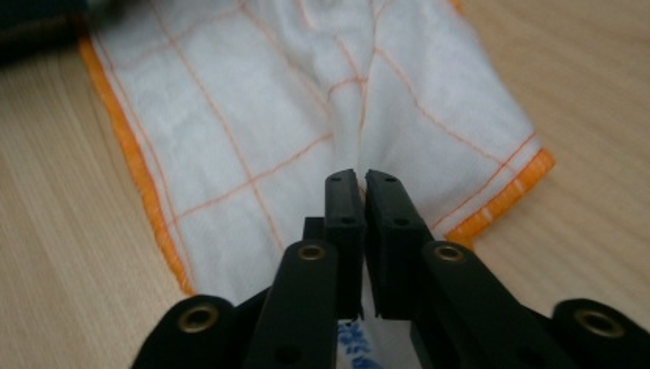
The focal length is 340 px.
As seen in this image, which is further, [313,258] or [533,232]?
[533,232]

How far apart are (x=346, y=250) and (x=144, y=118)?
0.149 metres

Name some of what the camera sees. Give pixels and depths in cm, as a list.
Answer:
- cloth [230,114]: 17.5 cm

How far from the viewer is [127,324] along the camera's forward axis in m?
0.138

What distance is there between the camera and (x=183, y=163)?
164 mm

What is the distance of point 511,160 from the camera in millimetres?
122

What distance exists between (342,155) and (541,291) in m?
0.089

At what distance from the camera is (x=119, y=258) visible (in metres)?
0.150

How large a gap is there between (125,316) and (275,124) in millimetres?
107

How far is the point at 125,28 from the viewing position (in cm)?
20.1

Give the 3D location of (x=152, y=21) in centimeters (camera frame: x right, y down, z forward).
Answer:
(-10.3, -9.7, 20.1)

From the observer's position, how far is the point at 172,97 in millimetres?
181

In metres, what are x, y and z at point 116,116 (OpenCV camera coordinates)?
(-0.110, -0.036, 0.178)

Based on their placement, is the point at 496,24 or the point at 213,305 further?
the point at 496,24

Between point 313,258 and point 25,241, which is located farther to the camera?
point 25,241

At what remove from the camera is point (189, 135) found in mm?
171

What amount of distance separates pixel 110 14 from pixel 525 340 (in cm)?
25.7

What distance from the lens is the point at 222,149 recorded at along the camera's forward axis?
167 millimetres
